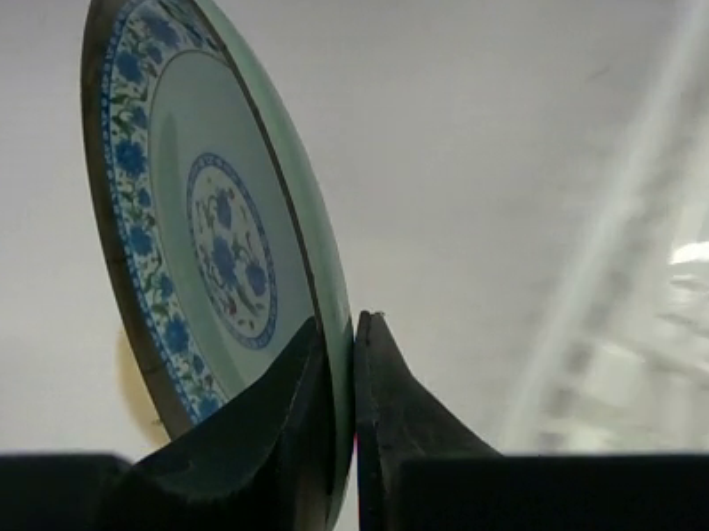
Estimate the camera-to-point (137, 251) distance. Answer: 20.6 centimeters
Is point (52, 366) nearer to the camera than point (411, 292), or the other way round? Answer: Point (411, 292)
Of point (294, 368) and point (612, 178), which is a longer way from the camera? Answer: Point (612, 178)
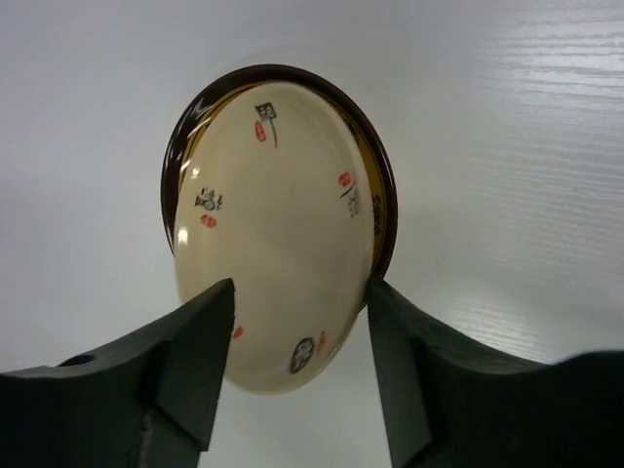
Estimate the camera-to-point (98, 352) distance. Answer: 8.2 centimeters
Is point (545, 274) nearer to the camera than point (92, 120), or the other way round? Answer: Point (545, 274)
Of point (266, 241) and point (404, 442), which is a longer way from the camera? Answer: Point (266, 241)
